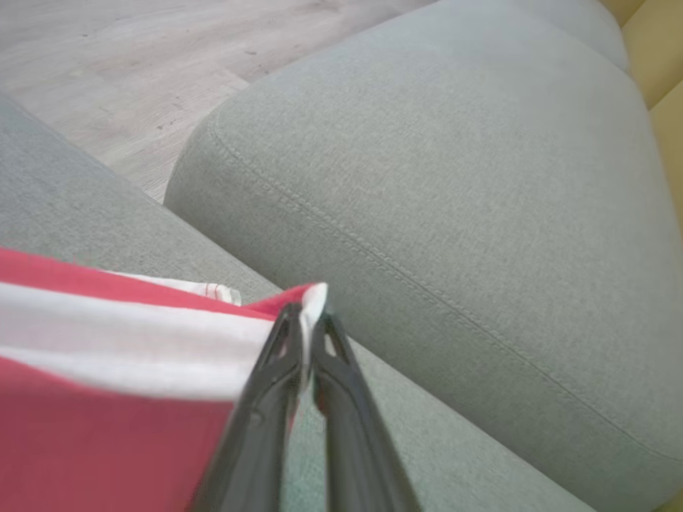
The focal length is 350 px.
Depth to the spot at pixel column 477, row 80, please. Answer: The depth is 0.477 meters.
Camera distance of the spot at pixel column 674, row 114? Answer: Maybe 0.848 meters.
Which object lies further away from the lens, the spot at pixel column 442, row 441 or the spot at pixel column 433, row 121? Answer: My answer is the spot at pixel column 433, row 121.
Find the difference in distance from the camera, the spot at pixel column 676, row 119 versus the spot at pixel column 223, row 161. Answer: 0.527 meters more distance.
how far away is the spot at pixel column 53, row 60 from the camera in this shot Answer: It's roughly 0.762 meters from the lens.
How long would a straight line from the spot at pixel column 477, row 80 to the spot at pixel column 433, row 121 be? Answer: ~0.157 meters
how far the spot at pixel column 53, row 60 from the spot at pixel column 676, row 119 Answer: They're about 1.401 meters apart.
Give me the direct distance from the spot at pixel column 442, row 441 to the spot at pixel column 674, row 114. Answer: It's about 1.033 meters.
